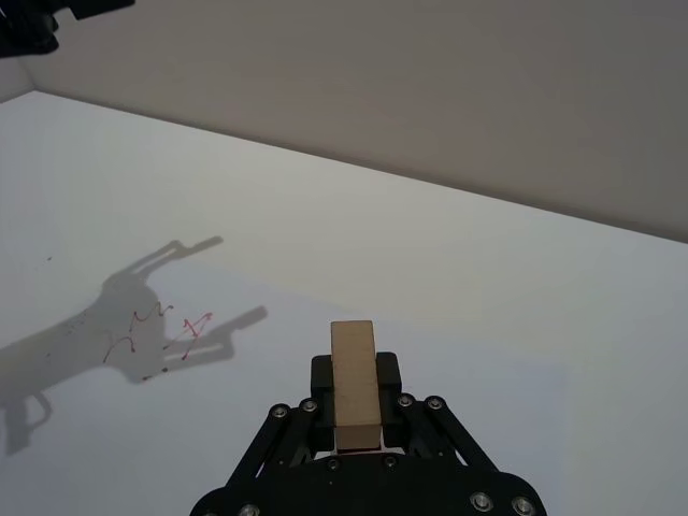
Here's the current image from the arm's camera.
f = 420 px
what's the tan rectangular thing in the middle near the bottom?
it looks like a wooden block.

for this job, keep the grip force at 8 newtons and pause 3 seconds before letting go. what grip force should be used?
the grip force should be 8 newtons.

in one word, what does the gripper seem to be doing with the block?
holding

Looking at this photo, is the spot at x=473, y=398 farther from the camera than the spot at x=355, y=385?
yes

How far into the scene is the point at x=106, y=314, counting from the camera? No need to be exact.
0.28 meters

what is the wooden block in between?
it's between the two black fingers of the gripper.

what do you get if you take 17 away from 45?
twenty-eight

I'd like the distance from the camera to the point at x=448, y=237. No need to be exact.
0.30 meters

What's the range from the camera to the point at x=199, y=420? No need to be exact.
0.22 meters

